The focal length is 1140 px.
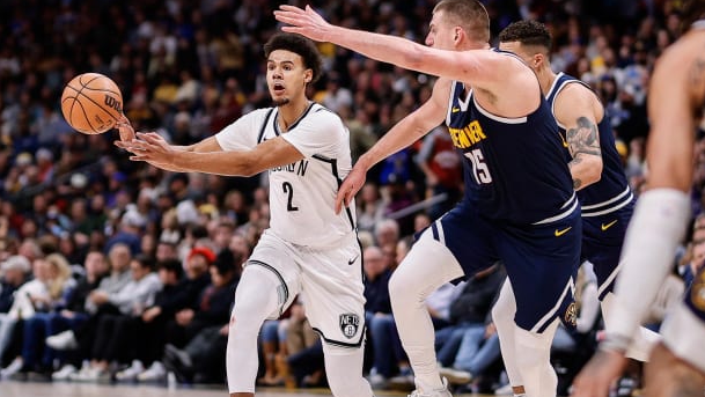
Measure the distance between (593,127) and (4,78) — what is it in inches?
749

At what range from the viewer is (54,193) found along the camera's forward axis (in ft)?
61.3

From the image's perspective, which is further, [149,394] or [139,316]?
[139,316]

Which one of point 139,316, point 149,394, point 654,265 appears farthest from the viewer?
point 139,316

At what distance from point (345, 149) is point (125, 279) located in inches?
327

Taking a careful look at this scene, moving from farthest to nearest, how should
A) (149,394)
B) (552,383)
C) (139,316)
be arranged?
(139,316) → (149,394) → (552,383)

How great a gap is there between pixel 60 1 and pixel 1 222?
30.2 ft

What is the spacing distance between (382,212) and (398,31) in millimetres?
4260

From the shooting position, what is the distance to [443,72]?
4659 millimetres

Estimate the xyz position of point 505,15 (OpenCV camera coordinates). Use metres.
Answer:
(2.28, -2.73, 16.99)

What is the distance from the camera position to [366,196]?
561 inches

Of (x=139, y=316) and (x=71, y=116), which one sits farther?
(x=139, y=316)

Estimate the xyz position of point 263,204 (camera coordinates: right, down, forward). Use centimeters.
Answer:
(-116, 8, 1472)

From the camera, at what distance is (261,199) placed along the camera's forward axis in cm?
1496

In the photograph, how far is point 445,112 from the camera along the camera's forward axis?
21.2ft

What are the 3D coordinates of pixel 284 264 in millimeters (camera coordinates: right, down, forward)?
(-380, 367, 6315)

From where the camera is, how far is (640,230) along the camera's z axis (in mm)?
2877

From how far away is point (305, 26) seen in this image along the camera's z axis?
484 cm

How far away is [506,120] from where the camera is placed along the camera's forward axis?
567 centimetres

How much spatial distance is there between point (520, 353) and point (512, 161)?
101cm

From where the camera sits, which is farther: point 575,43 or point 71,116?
point 575,43

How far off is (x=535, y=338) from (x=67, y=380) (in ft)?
30.2

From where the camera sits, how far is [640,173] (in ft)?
39.8
